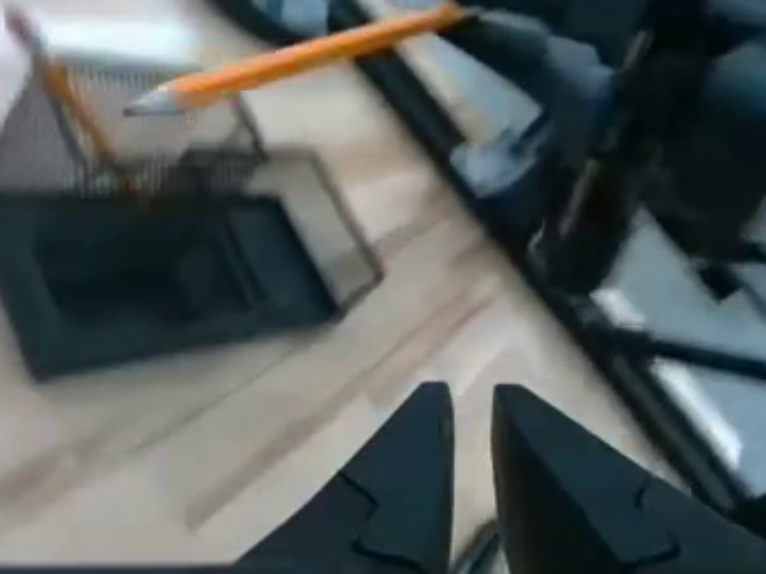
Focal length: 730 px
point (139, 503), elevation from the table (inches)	0
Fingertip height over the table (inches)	9
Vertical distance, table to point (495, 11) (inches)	9
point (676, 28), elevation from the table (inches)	11
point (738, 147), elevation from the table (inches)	11
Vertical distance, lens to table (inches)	12
